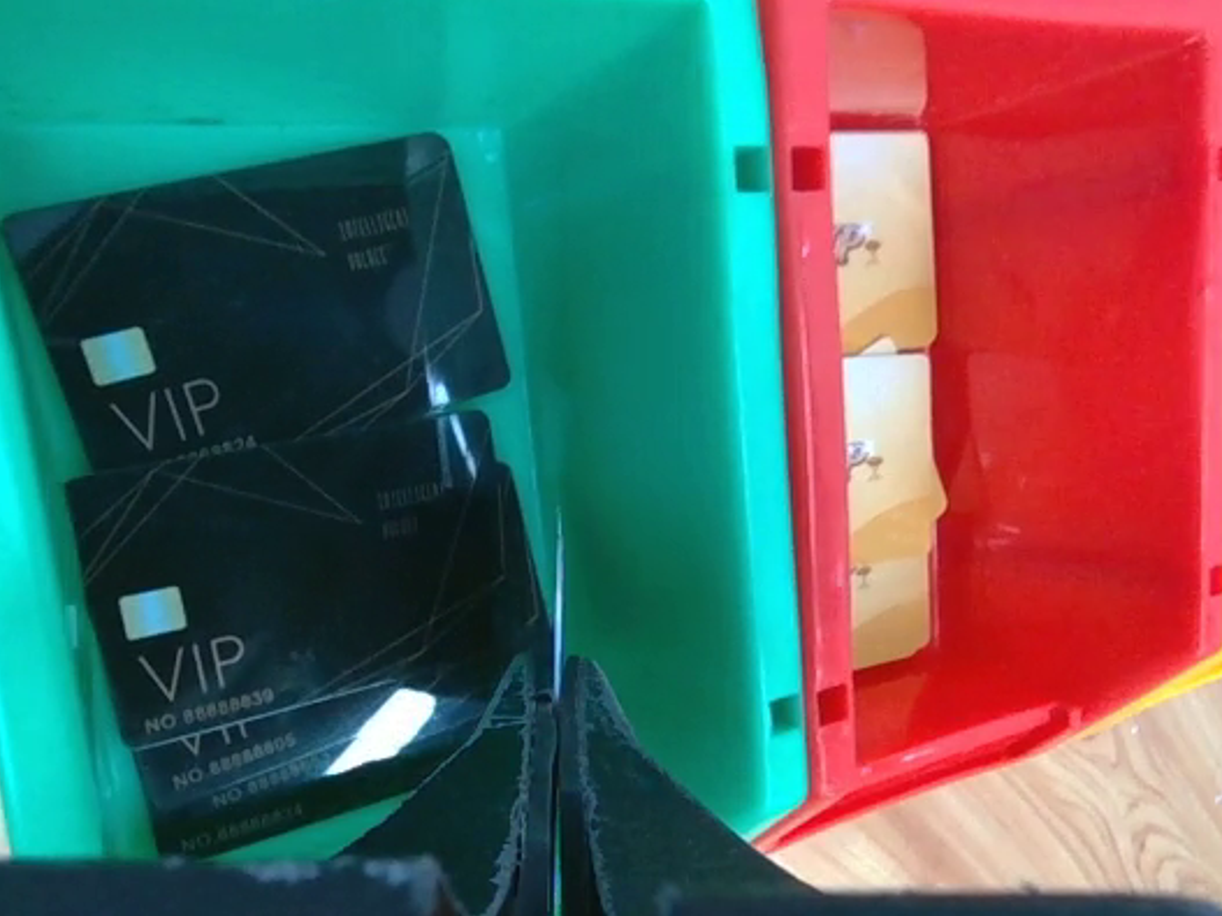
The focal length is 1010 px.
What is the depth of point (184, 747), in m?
0.197
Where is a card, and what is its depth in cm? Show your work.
Pixel: (256, 300)
Endpoints: (46, 348), (479, 265)
Size in pixels = √((479 − 46)² + (348 − 265)²) = 441 px
Actual size ≈ 8.5 cm
Distance from the camera = focal length × actual size ÷ size in pixels = 1010 × 8.5 ÷ 441 = 19.5 cm
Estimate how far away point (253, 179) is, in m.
0.190
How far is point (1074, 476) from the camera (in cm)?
24.4
